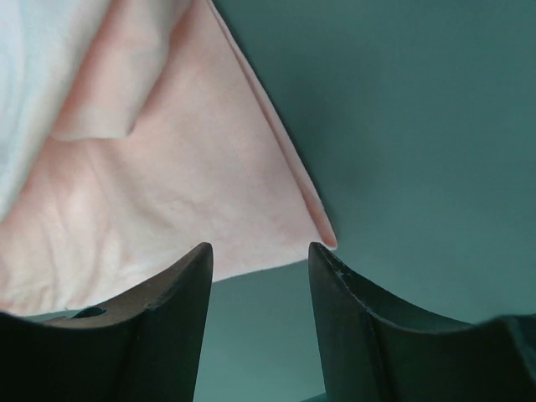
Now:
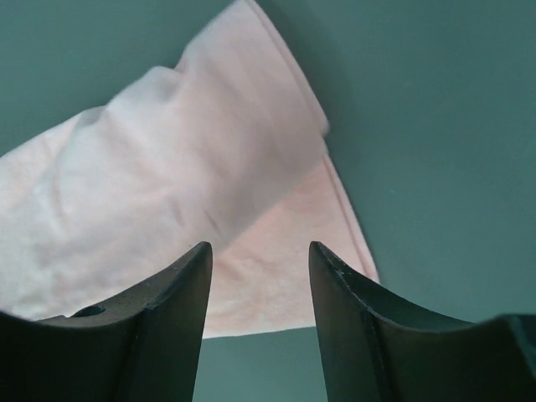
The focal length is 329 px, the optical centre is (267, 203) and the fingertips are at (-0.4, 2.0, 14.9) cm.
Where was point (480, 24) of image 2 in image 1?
out of view
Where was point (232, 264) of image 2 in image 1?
[157, 210]
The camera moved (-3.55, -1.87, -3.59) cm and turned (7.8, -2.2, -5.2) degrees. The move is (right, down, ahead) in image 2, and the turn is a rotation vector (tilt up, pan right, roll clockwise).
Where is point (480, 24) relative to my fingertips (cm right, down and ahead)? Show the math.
Match in image 1: out of view, so can't triangulate
Depth ≈ 16.3 cm
Right of the camera ≈ 10.7 cm
Down from the camera ≈ -9.0 cm
From the fingertips = (right, down, depth) - fingertips = (10.7, -9.0, 16.3) - (-0.4, 2.0, 14.9) = (11.1, -11.0, 1.4) cm
Between the fingers? no
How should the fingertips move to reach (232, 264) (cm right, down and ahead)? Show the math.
Match in image 1: (157, 210)
Lens distortion: small
With the camera's turn undone = (157, 210) rotated by (-7.8, 2.2, 5.2) degrees = (168, 245)
Shift in x = 168 - 232 = -64 px
Pixels from centre = 168 - 267 = -99 px
Depth = (focal length * move right - pixels from centre * move ahead) / shift = (329 * (-3.55) - (-99) * (-3.59)) / (-64) = (-1167.95 - 355.41) / (-64) = -1523.36 / (-64) = 23.8 cm
Right of the camera = (x - centre x) * depth / focal length = (232 - 267) * 23.8 / 329 = -2.5 cm
Down from the camera = (y - centre y) * depth / focal length = (264 - 203) * 23.8 / 329 = 4.4 cm
From the fingertips = (right, down, depth) - fingertips = (-2.5, 4.4, 23.8) - (-0.4, 2.0, 14.9) = (-2.1, 2.4, 8.9) cm
Between the fingers? no
